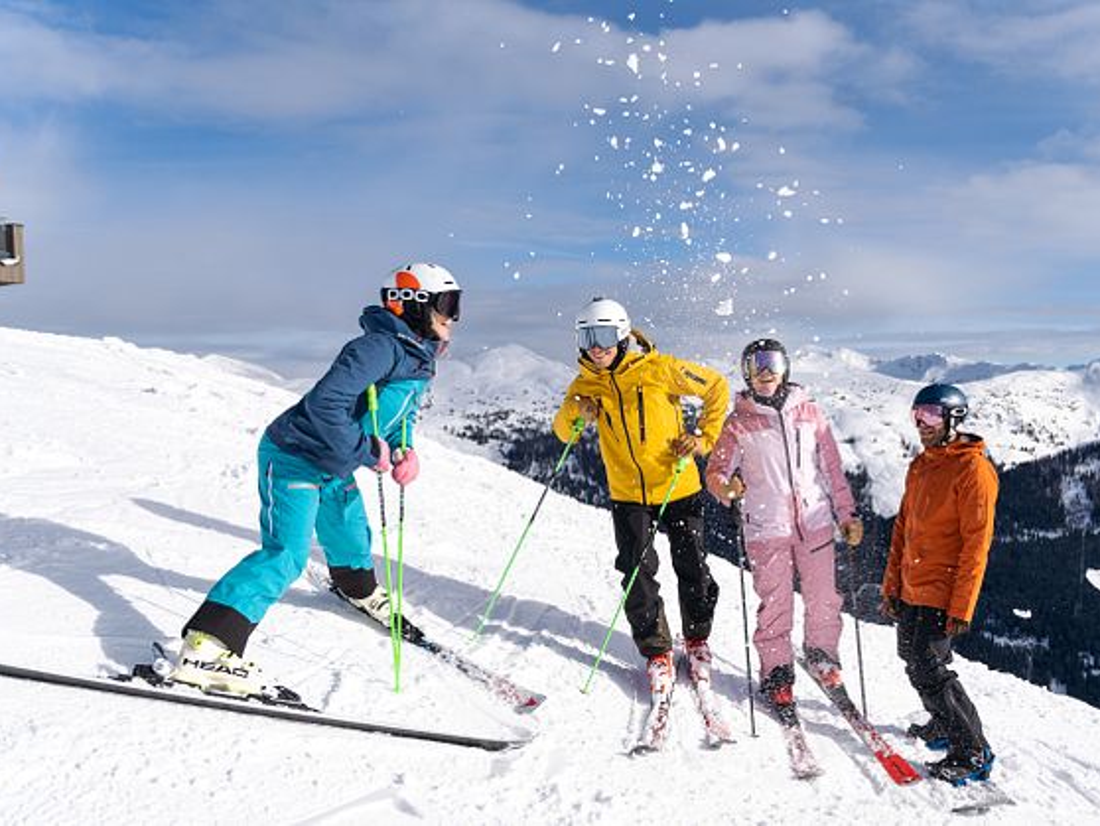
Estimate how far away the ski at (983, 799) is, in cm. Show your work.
Edge pixels: (950, 811), (1010, 797)
Physical span ≈ 34.8 cm
Span in pixels = √((1010 − 950)² + (811 − 797)²) = 62 px
Focal length ≈ 870 px
Depth = focal length × physical span / span in pixels = 870 × 34.8 / 62 = 488.3 cm
